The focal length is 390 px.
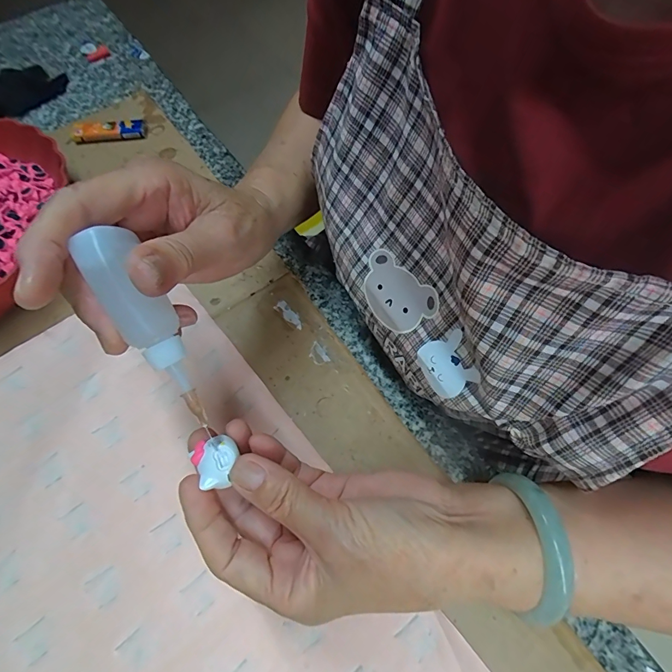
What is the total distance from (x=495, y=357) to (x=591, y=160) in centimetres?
8.3

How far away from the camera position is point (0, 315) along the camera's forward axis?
0.322 m

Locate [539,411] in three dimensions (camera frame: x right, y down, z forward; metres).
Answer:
(0.092, 0.034, 0.176)

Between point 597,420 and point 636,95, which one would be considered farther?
point 597,420

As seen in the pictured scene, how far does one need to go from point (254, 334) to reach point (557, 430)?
0.223 metres

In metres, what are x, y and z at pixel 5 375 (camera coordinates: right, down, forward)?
(-0.262, 0.031, 0.309)

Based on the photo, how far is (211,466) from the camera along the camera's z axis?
0.596 feet

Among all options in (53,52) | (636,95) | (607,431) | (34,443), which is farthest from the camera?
(53,52)

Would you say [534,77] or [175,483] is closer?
[534,77]

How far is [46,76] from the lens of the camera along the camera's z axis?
51.1cm

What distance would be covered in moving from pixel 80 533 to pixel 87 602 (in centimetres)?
4.1

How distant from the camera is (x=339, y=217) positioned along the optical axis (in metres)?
0.242

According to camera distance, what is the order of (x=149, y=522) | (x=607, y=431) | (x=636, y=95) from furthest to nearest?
(x=149, y=522), (x=607, y=431), (x=636, y=95)

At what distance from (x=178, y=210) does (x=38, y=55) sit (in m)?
0.595

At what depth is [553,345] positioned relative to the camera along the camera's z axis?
0.522 ft

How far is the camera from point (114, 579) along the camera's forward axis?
0.244 m

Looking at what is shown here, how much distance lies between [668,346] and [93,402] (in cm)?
34.3

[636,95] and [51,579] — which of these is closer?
[636,95]

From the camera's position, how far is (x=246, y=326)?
322 millimetres

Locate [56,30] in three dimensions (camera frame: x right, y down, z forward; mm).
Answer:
(-408, -445, 567)

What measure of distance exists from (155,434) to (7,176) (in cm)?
31.9

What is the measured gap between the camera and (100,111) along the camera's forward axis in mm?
472

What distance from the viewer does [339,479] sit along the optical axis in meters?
0.221
